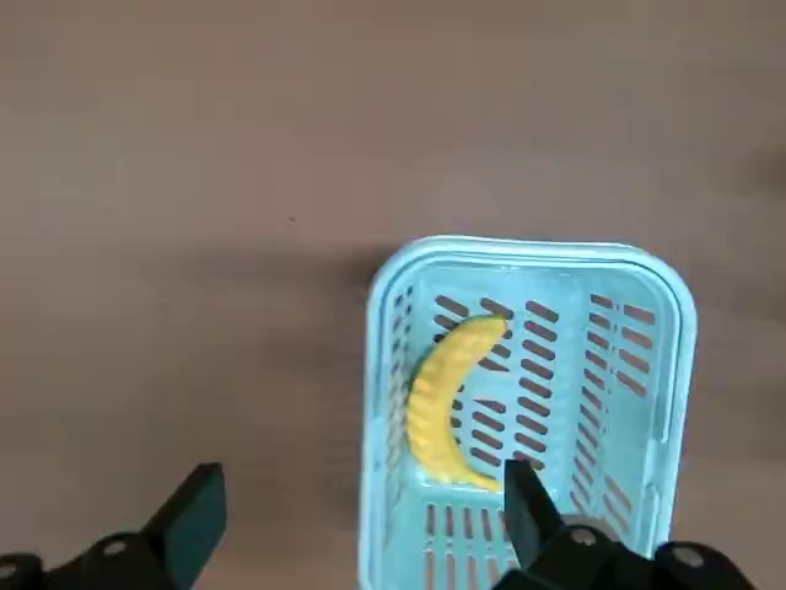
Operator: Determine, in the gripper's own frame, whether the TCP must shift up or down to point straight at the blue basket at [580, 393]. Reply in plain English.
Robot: Go down.
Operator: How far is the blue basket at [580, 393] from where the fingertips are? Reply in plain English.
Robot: Close to 12.4 inches.
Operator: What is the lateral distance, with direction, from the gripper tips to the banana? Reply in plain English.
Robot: Roughly 2.4 inches to the right.
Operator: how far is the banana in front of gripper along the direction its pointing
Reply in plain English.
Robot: Around 10.6 inches to go.
